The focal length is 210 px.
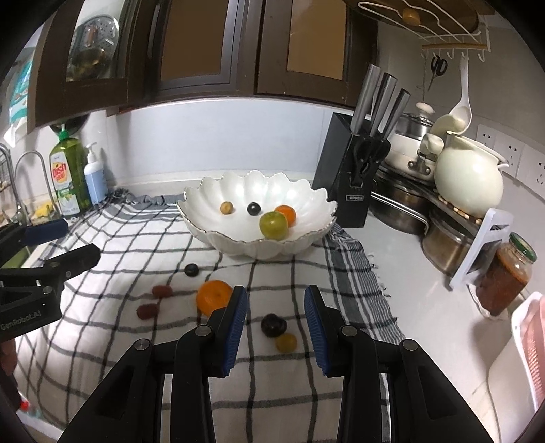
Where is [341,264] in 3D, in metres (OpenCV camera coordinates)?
(0.109, 0.050, 0.333)

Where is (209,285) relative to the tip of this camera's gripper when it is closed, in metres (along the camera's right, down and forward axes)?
(-0.077, 0.023, 0.100)

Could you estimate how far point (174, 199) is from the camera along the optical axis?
48.1 cm

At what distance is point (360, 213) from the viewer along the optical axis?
0.423 meters

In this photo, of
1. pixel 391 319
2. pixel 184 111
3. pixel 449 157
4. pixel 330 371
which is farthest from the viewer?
pixel 184 111

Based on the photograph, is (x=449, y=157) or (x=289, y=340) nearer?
(x=289, y=340)

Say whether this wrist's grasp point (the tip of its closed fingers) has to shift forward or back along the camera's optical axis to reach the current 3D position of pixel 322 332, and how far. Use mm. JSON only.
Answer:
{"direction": "back", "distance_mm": 49}

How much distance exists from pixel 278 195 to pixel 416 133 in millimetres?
359

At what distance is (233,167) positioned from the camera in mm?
521

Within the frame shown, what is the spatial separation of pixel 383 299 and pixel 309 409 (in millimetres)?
184

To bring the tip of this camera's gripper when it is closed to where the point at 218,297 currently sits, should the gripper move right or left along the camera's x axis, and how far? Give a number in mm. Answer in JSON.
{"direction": "left", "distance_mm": 65}

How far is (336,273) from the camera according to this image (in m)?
0.315

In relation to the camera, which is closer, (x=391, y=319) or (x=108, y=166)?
(x=391, y=319)

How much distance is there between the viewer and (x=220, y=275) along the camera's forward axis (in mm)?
292

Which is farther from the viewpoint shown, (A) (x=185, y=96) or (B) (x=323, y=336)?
(A) (x=185, y=96)

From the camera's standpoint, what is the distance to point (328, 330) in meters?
0.081

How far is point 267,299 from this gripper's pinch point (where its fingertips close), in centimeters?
14.5

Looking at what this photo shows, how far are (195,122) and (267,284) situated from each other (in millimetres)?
418

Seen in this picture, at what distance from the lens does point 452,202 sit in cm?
27.4

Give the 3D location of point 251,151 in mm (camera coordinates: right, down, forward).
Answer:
(-62, -210, 504)

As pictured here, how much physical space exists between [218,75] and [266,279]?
0.595 m

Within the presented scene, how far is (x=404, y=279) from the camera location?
1.021 feet

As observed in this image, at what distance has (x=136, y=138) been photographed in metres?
0.421

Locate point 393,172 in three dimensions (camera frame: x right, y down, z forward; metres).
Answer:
(0.272, -0.142, 0.416)

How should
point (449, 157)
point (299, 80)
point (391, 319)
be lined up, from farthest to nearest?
point (299, 80)
point (449, 157)
point (391, 319)

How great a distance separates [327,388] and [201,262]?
25.1 centimetres

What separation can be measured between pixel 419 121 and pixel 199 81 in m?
0.608
